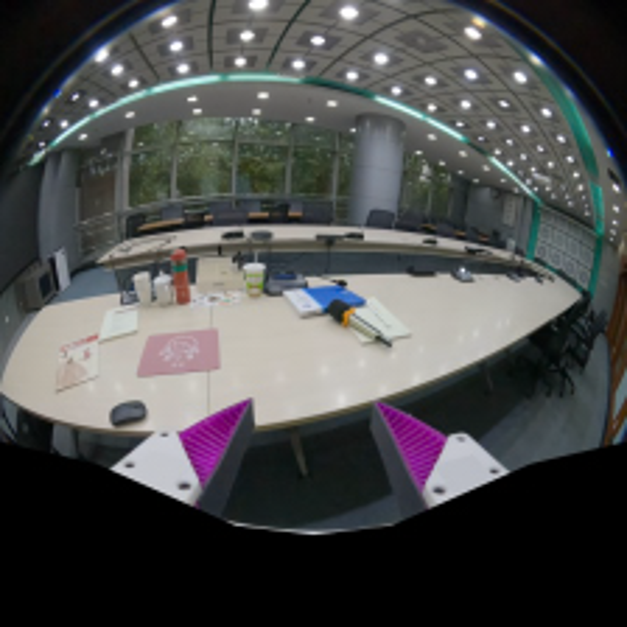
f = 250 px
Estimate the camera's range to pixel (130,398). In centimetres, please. roughly 46.0 centimetres
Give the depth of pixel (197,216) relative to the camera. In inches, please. roughly 113.8 inches
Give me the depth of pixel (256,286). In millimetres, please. roughly 992 millimetres
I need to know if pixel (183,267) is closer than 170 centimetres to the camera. yep
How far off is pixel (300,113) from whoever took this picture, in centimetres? roughly 379.8 centimetres
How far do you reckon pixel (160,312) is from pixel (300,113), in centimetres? roughly 509.2 centimetres
